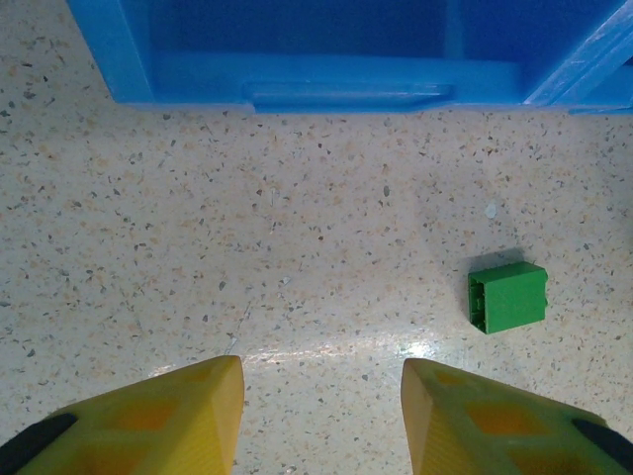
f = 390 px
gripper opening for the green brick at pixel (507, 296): 4.2 cm.
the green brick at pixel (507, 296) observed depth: 20.9 cm.
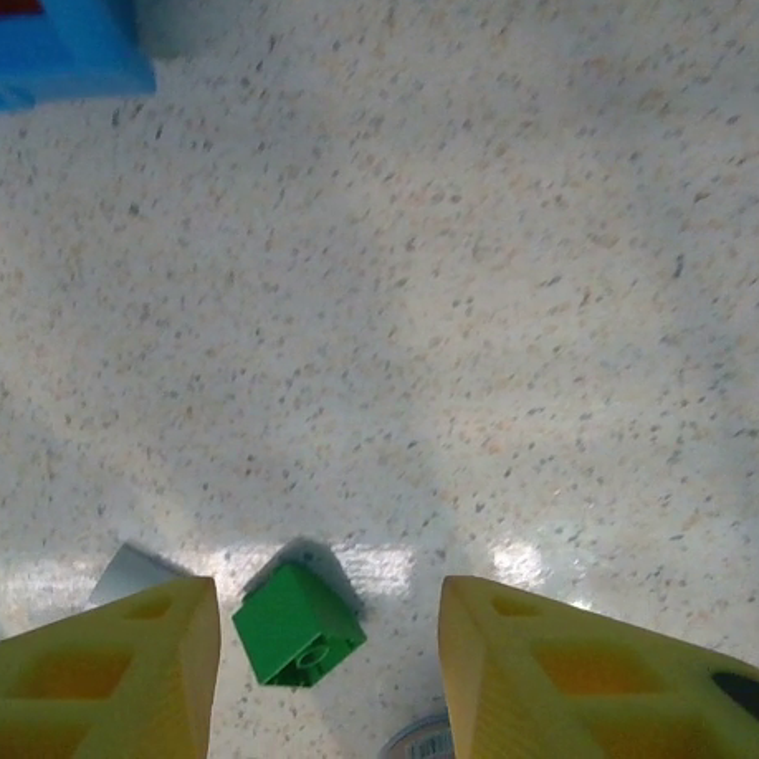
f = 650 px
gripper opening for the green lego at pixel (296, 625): 4.1 cm.
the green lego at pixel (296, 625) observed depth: 22.7 cm.
